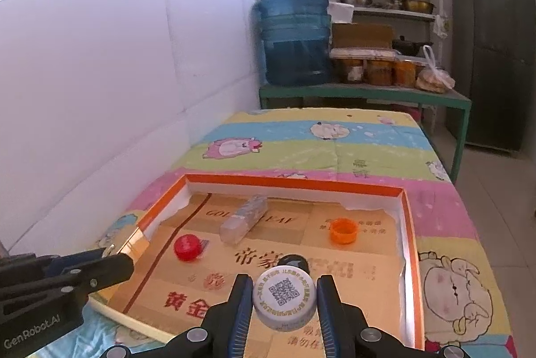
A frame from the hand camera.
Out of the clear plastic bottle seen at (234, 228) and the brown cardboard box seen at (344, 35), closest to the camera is the clear plastic bottle.
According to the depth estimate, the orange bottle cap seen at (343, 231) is 292 millimetres from the camera.
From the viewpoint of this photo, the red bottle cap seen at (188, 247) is 272 millimetres away.
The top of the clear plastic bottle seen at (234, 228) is 28 millimetres above the table.
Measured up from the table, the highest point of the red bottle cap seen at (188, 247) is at 20 millimetres.
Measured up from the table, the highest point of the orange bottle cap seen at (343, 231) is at 17 millimetres.
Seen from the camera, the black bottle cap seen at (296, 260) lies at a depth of 248 millimetres.
